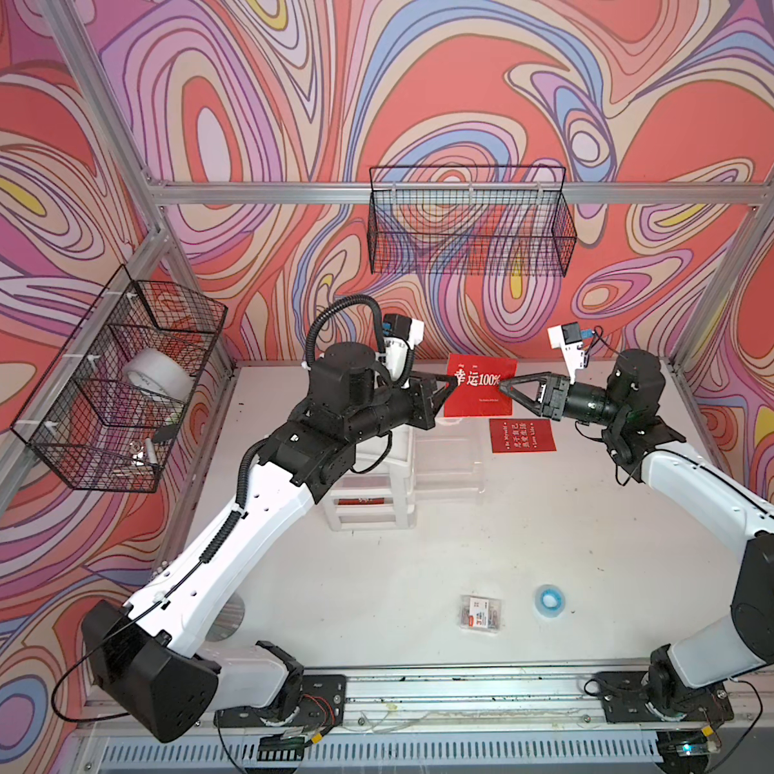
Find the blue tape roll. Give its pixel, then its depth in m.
(551, 600), 0.851 m
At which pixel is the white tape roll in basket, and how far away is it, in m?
(146, 368), 0.767 m
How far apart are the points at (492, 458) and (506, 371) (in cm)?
33.7
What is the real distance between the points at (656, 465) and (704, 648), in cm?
23.2
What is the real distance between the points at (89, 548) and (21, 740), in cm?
25.7
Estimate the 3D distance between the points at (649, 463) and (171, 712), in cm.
57.6
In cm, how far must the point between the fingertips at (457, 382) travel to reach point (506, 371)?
11.4
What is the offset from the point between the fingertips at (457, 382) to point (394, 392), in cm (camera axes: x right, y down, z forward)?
-8.5, 1.7, -8.3
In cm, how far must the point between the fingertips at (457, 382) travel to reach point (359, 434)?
18.2
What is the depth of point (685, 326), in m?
1.192
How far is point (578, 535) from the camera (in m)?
0.924
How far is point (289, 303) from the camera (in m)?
1.130
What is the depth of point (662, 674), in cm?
66.4
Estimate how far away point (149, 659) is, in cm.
37.8
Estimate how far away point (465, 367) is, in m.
0.689
